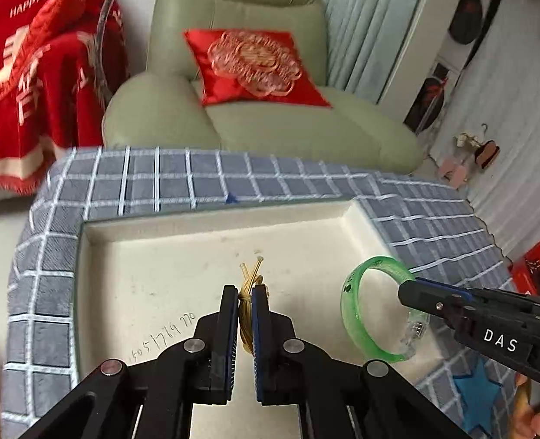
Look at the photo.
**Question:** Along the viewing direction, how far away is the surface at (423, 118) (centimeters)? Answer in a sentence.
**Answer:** I'd say 137.7 cm.

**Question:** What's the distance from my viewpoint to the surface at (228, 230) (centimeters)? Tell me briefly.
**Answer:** About 26.1 cm.

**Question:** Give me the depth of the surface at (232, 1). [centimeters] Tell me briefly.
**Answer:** Roughly 79.4 cm.

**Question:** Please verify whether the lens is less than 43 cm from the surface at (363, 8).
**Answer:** no

